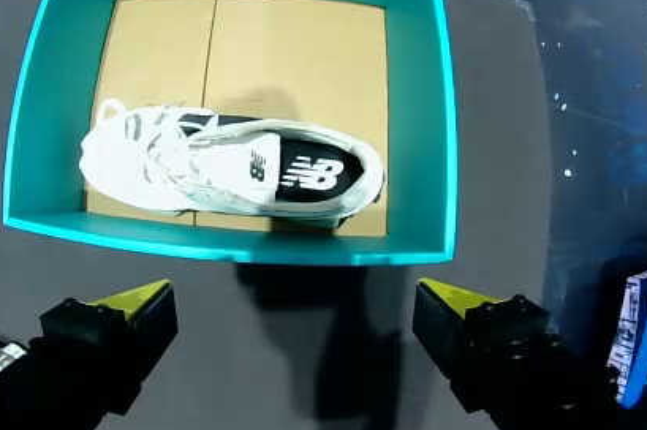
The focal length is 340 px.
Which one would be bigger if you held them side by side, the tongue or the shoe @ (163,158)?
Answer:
the shoe
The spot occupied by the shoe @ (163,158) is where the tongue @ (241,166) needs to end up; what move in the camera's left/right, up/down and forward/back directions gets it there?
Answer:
left by 2.8 inches, up by 0.3 inches, forward by 0.4 inches
